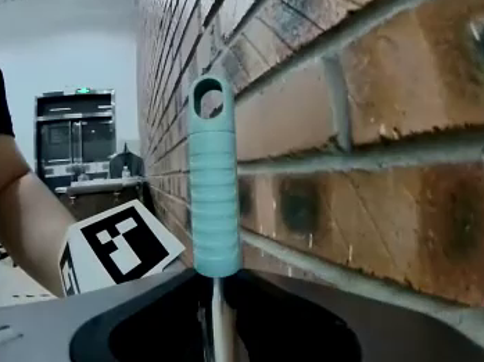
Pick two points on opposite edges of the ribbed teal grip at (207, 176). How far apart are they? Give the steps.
Real size ~ 2.2 cm
Endpoints: (191, 177), (236, 175)
Apparent size = sqrt((236 - 191)**2 + (177 - 175)**2) = 45 px
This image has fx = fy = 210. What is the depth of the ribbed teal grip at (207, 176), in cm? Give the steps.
Distance = focal length * real size / apparent size = 210 * 2.2 / 45 = 10.3 cm
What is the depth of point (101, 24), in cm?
408.5
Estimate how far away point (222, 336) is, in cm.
9.5
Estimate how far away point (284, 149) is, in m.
0.127
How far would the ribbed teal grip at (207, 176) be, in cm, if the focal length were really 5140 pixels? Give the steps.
Distance = focal length * real size / apparent size = 5140 * 2.2 / 45 = 251.3 cm
